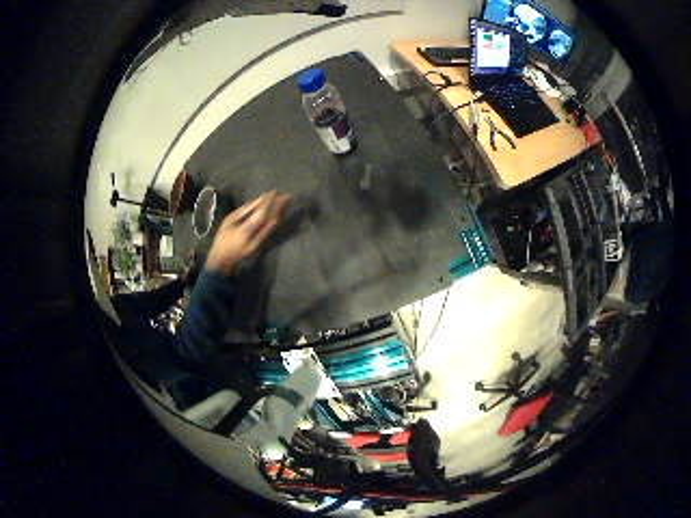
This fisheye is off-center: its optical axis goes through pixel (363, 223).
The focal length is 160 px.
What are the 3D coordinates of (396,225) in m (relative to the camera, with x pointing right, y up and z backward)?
(0.037, -0.009, -0.324)

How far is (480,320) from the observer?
0.92 metres

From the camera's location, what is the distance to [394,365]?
344mm

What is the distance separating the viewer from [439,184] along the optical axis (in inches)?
13.09

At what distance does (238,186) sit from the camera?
1.271 feet

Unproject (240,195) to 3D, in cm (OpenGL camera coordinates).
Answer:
(-39.1, 7.3, -38.0)

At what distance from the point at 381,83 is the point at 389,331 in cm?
68.9

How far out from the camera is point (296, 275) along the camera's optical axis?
323 mm

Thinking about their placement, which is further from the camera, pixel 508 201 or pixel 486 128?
pixel 508 201

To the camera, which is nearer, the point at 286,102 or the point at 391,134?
the point at 391,134

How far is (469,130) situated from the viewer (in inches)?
14.57

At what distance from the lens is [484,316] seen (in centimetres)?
92.0

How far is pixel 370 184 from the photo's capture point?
0.34 m

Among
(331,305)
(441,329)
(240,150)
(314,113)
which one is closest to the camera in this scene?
(314,113)

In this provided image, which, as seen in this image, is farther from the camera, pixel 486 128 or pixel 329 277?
pixel 486 128

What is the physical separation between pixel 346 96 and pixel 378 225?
0.39 metres

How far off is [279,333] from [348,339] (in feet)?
0.58

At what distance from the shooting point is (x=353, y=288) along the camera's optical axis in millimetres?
309

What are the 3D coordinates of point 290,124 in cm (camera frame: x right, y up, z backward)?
(-25.6, 28.4, -40.3)

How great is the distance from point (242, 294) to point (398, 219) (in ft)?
1.43

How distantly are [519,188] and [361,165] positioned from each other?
79.0cm

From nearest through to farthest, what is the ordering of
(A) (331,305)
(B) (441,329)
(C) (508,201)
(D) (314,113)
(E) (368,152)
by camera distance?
(D) (314,113), (A) (331,305), (E) (368,152), (C) (508,201), (B) (441,329)

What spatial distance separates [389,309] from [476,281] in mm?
958
